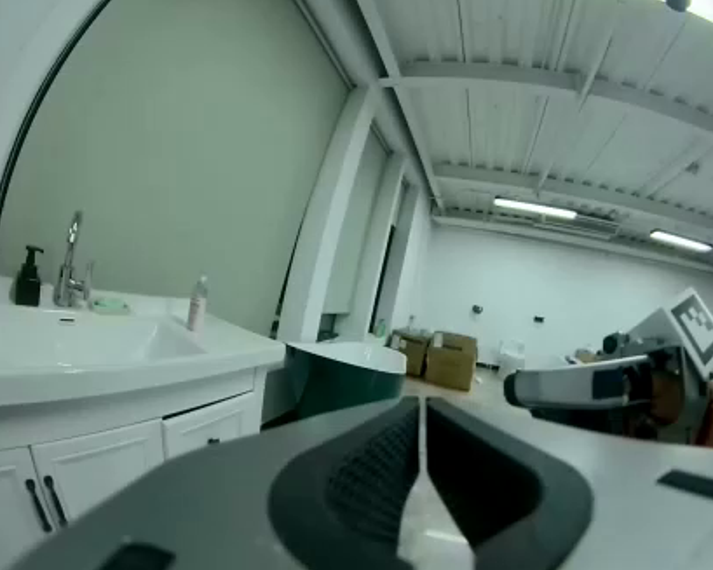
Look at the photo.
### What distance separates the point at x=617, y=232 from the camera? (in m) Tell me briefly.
Roughly 2.84m.

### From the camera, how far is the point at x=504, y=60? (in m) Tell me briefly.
The point at x=504, y=60 sits about 1.40m away.

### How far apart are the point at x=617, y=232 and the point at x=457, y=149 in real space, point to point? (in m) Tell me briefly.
Straight line: 3.08m.

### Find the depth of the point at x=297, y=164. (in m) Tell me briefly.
The point at x=297, y=164 sits about 1.69m away.

